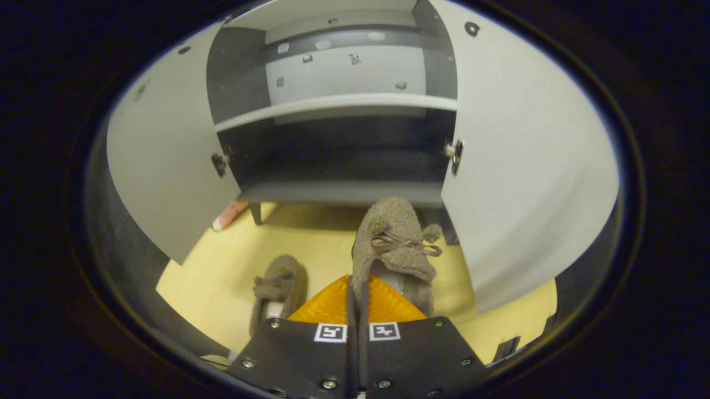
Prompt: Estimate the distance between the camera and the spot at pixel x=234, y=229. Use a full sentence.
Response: The depth of the spot at pixel x=234, y=229 is 438 mm.

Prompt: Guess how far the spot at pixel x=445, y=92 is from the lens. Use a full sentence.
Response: From the lens, the spot at pixel x=445, y=92 is about 267 mm away.

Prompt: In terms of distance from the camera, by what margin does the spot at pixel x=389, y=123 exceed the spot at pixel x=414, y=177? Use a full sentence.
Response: Along the optical axis, the spot at pixel x=389, y=123 lies beyond the spot at pixel x=414, y=177 by 134 mm.

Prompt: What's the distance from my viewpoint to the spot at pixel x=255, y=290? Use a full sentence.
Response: The spot at pixel x=255, y=290 sits 227 mm from the camera.

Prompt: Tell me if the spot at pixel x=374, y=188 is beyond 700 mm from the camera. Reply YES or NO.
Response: NO

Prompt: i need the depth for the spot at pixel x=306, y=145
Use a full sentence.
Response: From the lens, the spot at pixel x=306, y=145 is about 600 mm away.

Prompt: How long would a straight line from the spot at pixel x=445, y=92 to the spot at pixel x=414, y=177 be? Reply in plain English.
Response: Straight-line distance, the spot at pixel x=445, y=92 to the spot at pixel x=414, y=177: 234 mm.

